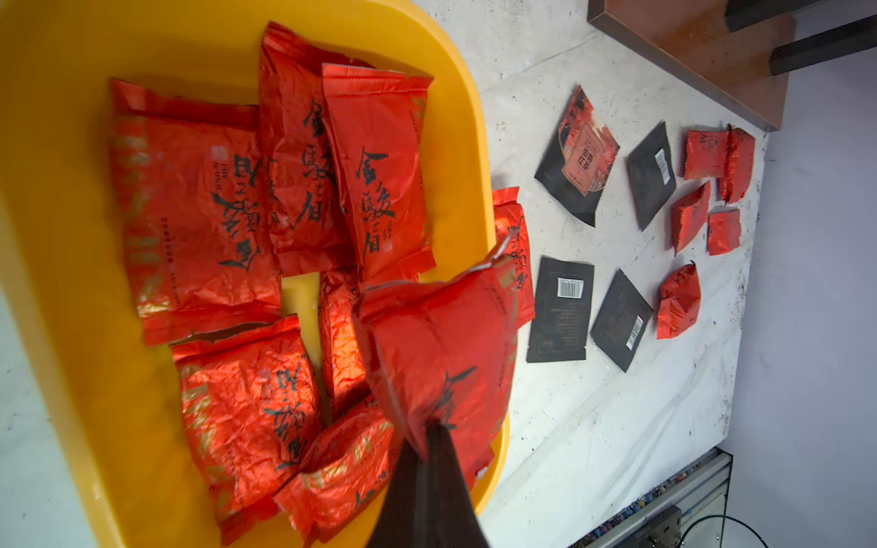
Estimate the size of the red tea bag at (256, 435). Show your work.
Actual span ≈ 8.7 cm
Opposite edges: (232, 336), (276, 512)
Apparent span = √((276 − 232)² + (512 − 336)²) = 181 px
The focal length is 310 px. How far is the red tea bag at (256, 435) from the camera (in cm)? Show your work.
Depth = focal length × actual span ÷ apparent span = 310 × 8.7 ÷ 181 = 14.9 cm
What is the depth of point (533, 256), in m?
0.265
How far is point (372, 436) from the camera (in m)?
0.160
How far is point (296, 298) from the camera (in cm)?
17.1
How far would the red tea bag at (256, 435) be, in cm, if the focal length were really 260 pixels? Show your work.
Depth = focal length × actual span ÷ apparent span = 260 × 8.7 ÷ 181 = 12.5 cm
